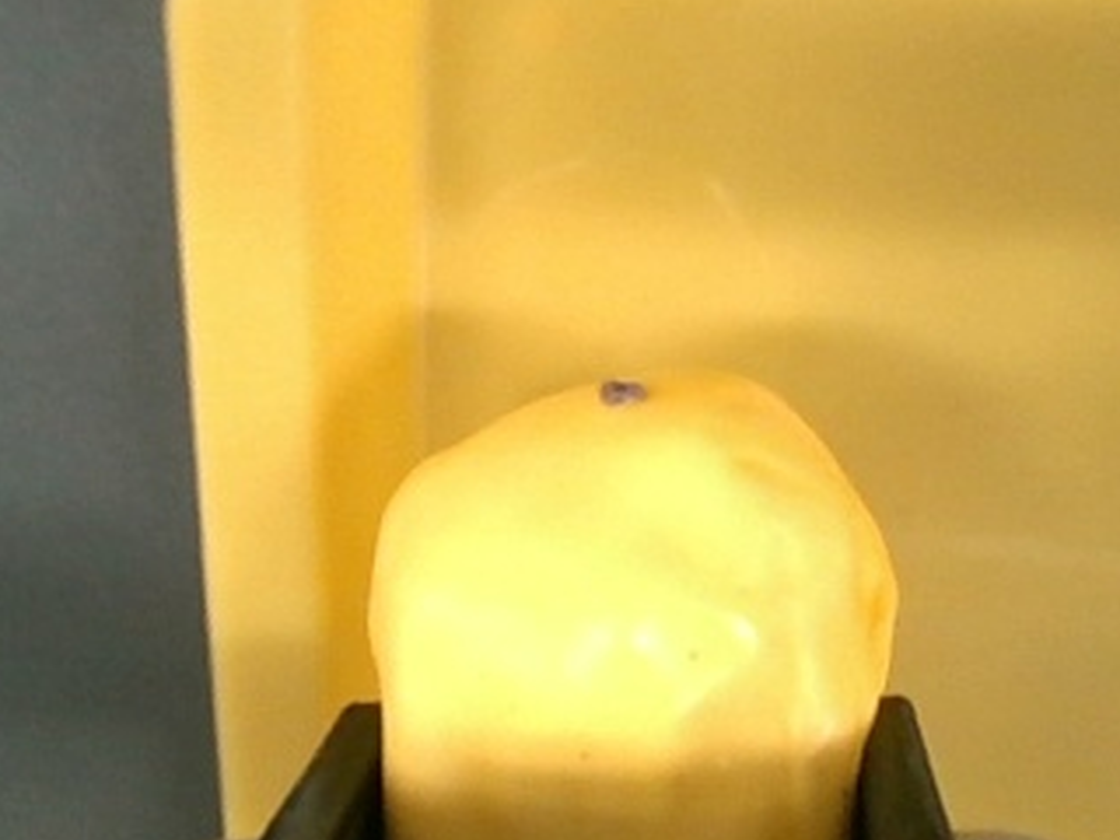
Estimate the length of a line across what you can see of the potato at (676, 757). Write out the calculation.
Physical size: about 4.9 cm
Edge pixels: (383, 757), (859, 757)
Apparent size = 859 - 383 = 476 px
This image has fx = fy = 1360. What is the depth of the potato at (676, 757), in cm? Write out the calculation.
Depth = focal length * physical size / apparent size = 1360 * 4.9 / 476 = 14.0 cm
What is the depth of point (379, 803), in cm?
14.3
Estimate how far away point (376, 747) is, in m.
0.147
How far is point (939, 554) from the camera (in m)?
0.209
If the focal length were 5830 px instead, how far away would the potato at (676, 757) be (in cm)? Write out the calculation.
Depth = focal length * physical size / apparent size = 5830 * 4.9 / 476 = 60.0 cm
